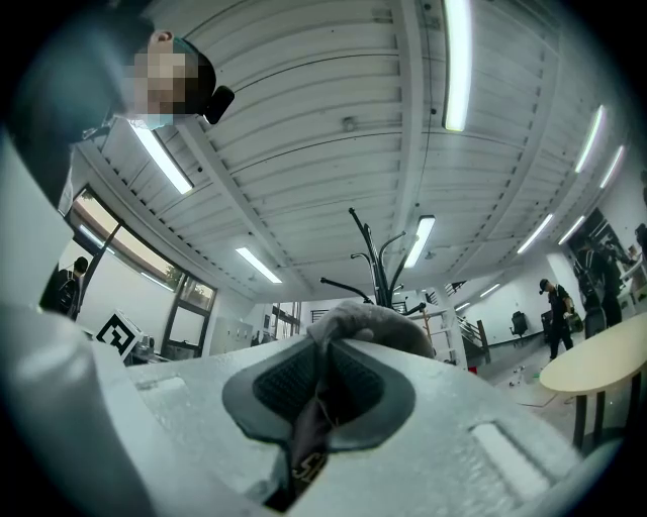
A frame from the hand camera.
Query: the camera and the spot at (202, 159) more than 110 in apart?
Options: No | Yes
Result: No
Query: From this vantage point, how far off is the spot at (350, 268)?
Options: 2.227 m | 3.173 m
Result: 3.173 m
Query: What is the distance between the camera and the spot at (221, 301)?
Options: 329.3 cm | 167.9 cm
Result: 329.3 cm
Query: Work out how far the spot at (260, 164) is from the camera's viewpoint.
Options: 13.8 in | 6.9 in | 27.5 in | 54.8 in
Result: 54.8 in
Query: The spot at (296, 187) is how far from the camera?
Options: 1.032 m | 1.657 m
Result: 1.657 m
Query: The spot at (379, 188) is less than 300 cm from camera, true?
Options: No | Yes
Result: Yes
